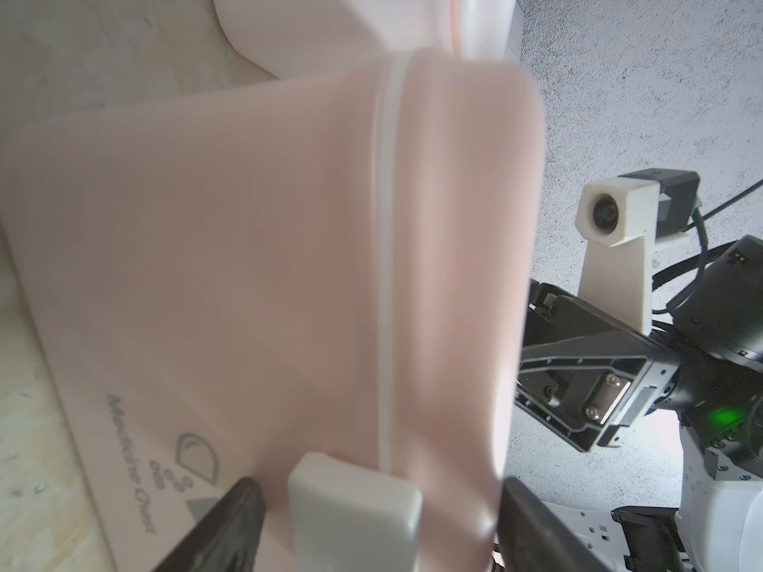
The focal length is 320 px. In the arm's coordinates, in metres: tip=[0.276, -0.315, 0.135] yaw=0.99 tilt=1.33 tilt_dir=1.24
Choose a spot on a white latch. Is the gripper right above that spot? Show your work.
White latch: at (356, 505)
Going straight down, the gripper lands at: (85, 425)
Gap right in the picture: about -0.022 m (measured in the arm's xy plane; from this camera angle, the point appears right of the landing spot)
Gap up in the picture: about 0.014 m (measured in the arm's xy plane; from this camera angle, the point appears below the landing spot)
Picture right, in the arm's axes = (cos(yaw), sin(yaw)) = (cos(0.99), sin(0.99)) = (0.549, 0.836)
Picture up, in the arm's axes = (-sin(yaw), cos(yaw)) = (-0.836, 0.549)
Move = gap right * picture right + gap up * picture up = -0.022 * (0.549, 0.836) + 0.014 * (-0.836, 0.549) = (-0.024, -0.011) m
New position = tip + move = (0.276, -0.315) + (-0.024, -0.011) = (0.252, -0.326) m
Distance to move = sqrt((-0.024)^2 + (-0.011)^2) = 0.026 m
Lined up (within 0.02 m)? 0.026 >= 0.02, so no
